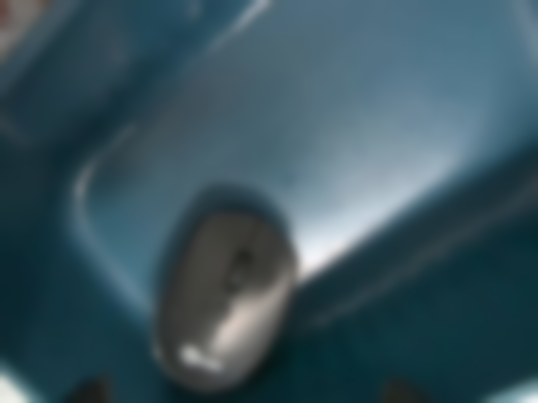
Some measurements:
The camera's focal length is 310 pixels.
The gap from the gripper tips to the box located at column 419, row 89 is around 13 centimetres.
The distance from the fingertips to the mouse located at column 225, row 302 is 4 centimetres.
